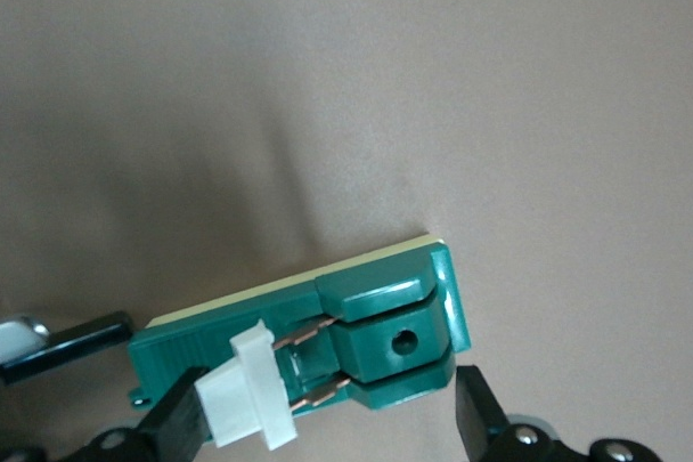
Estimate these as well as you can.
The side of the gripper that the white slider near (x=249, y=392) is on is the left.
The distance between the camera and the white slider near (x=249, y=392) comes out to thirteen centimetres.
